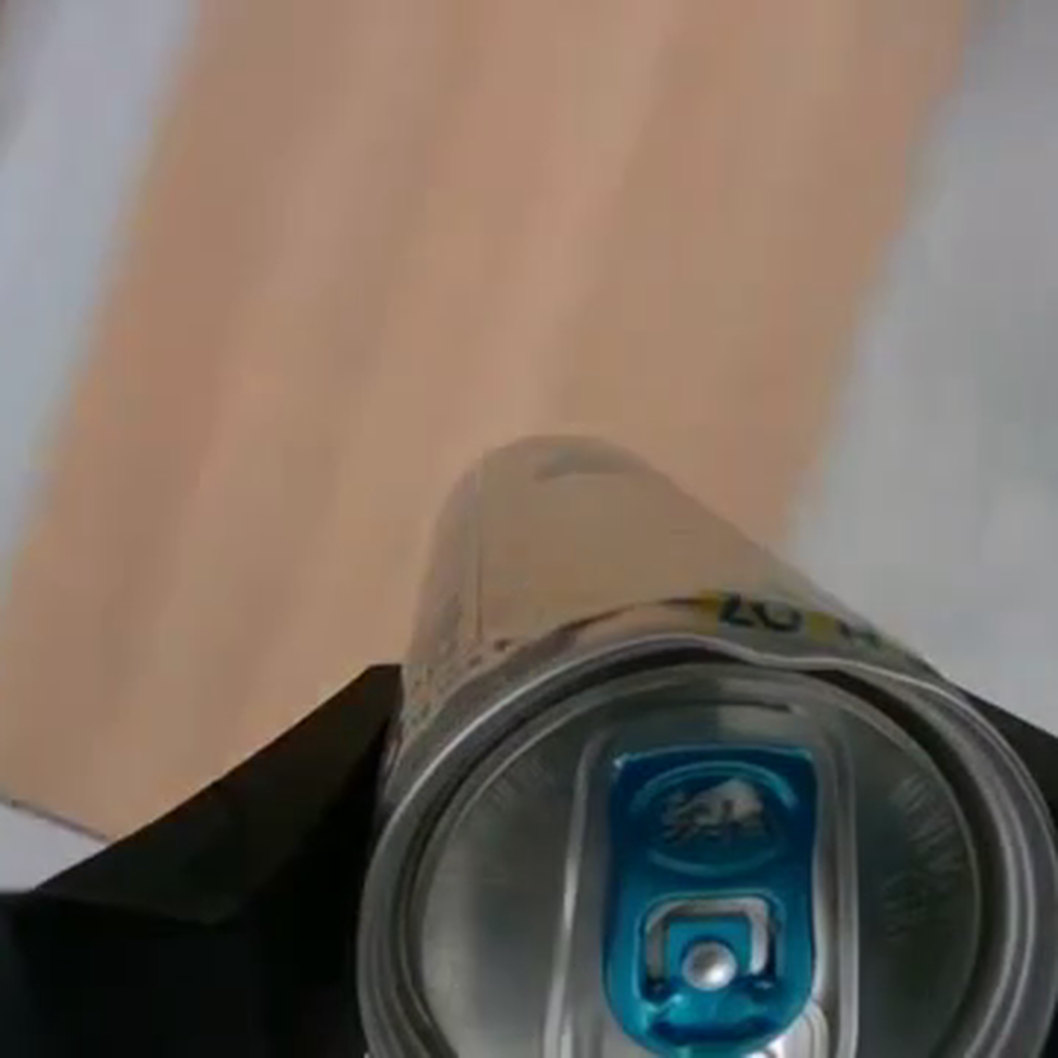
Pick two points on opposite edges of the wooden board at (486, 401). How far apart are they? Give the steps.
Real size ~ 18.8 cm
Endpoints: (121, 275), (785, 505)
Size in pixels = sqrt((785 - 121)**2 + (505 - 275)**2) = 703 px
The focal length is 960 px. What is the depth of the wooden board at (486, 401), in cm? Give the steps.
Distance from the camera = focal length * real size / size in pixels = 960 * 18.8 / 703 = 25.7 cm
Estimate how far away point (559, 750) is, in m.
0.071
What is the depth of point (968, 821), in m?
0.075
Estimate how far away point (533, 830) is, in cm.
7.2
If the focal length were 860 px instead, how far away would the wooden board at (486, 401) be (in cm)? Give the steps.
Distance from the camera = focal length * real size / size in pixels = 860 * 18.8 / 703 = 23.0 cm
